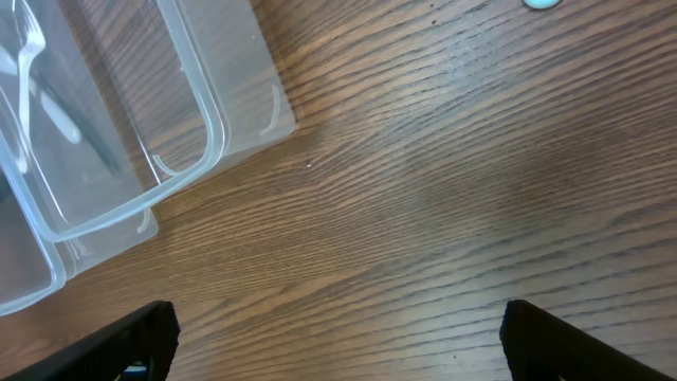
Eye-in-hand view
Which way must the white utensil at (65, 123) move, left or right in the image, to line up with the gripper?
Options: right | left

right

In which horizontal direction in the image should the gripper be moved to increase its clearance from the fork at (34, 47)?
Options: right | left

right

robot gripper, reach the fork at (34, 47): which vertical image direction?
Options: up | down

up

